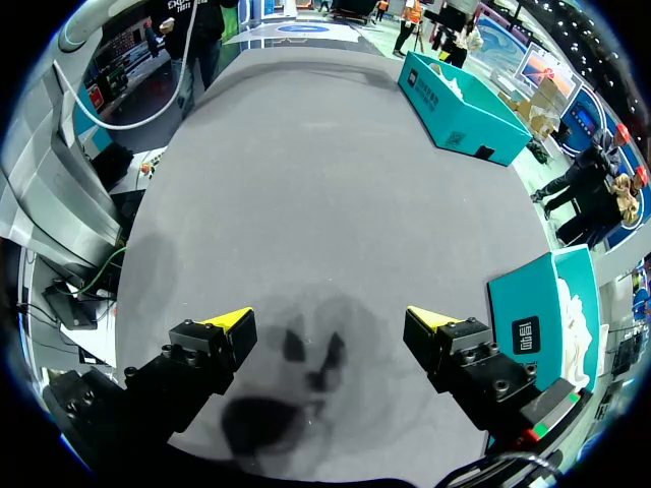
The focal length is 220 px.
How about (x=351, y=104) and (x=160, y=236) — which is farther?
(x=351, y=104)

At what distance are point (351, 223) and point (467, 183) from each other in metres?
0.299

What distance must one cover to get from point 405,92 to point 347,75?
0.642 feet

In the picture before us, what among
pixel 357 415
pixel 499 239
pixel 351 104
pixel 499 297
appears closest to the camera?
pixel 357 415

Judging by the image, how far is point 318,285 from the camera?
10.74 inches

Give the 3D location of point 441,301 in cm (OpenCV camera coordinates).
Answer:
(16.6, 10.1, 27.8)

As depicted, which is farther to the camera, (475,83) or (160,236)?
(475,83)

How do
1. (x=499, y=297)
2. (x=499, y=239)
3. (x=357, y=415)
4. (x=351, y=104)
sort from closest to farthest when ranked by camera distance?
(x=357, y=415) < (x=499, y=297) < (x=499, y=239) < (x=351, y=104)

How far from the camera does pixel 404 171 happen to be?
1.258 ft

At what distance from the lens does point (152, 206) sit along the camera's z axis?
29.1cm

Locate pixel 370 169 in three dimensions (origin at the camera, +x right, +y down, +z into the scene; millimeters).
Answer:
(74, -116, 374)

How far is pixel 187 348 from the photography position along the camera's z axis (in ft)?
0.211

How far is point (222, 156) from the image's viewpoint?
354mm

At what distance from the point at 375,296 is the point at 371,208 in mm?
137

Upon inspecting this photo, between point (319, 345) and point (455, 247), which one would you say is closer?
point (319, 345)

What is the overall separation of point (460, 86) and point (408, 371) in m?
0.903

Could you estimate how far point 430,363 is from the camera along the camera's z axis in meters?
0.078

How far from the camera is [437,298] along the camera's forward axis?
0.280m

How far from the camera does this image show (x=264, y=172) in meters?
0.345

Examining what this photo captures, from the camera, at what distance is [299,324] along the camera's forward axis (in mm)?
247

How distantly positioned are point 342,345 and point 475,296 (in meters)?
0.231

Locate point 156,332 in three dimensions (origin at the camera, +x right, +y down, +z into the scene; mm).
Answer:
(-246, 141, 206)

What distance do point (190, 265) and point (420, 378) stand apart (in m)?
0.357
